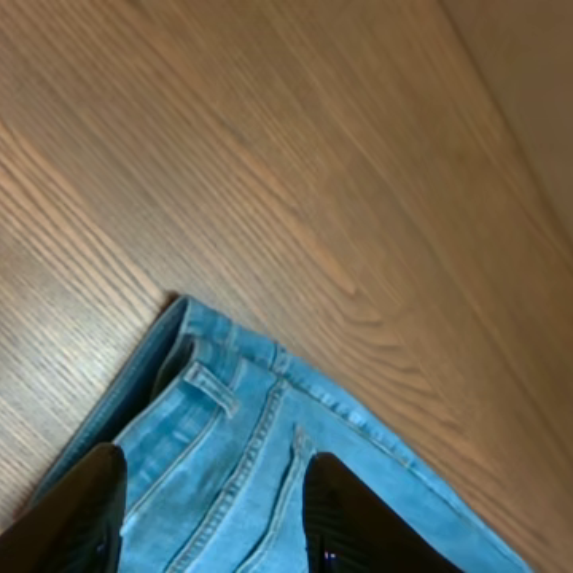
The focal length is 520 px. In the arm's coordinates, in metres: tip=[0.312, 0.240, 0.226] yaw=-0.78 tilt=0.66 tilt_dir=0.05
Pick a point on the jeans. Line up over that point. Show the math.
Jeans: at (218, 411)
Going straight down, the gripper lands at: (29, 349)
Error right in the picture ≈ 0.107 m
Error up in the picture ≈ -0.040 m
Picture right, in the arm's axes = (cos(yaw), sin(yaw)) = (cos(-0.78), sin(-0.78)) = (0.711, -0.703)
Picture up, in the arm's axes = (-sin(yaw), cos(yaw)) = (0.703, 0.711)
Move = error right * picture right + error up * picture up = 0.107 * (0.711, -0.703) + (-0.040) * (0.703, 0.711) = (0.048, -0.104) m
New position = tip + move = (0.312, 0.240) + (0.048, -0.104) = (0.360, 0.136) m
Distance to move = sqrt(0.048^2 + (-0.104)^2) = 0.115 m
Lined up before the move (within 0.02 m)? 0.115 >= 0.02, so no
